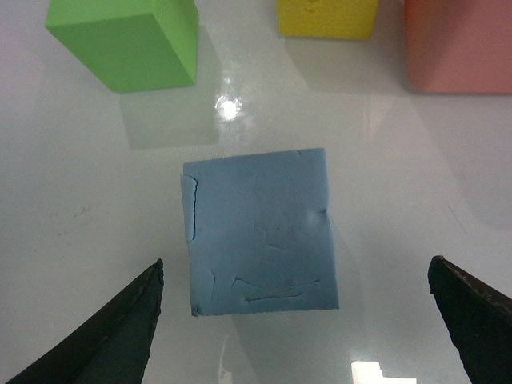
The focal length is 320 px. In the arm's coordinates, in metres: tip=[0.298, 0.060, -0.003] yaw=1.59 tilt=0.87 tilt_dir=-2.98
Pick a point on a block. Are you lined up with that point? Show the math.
Block: at (138, 44)
Where the gripper would land if lowered vertically: (282, 269)
Gap right in the image ≈ -0.080 m
Gap up in the image ≈ 0.124 m
Image right, in the arm's axes = (cos(yaw), sin(yaw)) = (cos(1.59), sin(1.59)) = (-0.019, 1.000)
Image up, in the arm's axes = (-sin(yaw), cos(yaw)) = (-1.000, -0.019)
Move = gap right * image right + gap up * image up = -0.080 * (-0.019, 1.000) + 0.124 * (-1.000, -0.019) = (-0.122, -0.082) m
New position = tip + move = (0.298, 0.060) + (-0.122, -0.082) = (0.176, -0.022) m
Distance to move = sqrt((-0.122)^2 + (-0.082)^2) = 0.147 m
Lined up (within 0.02 m)? 0.147 >= 0.02, so no
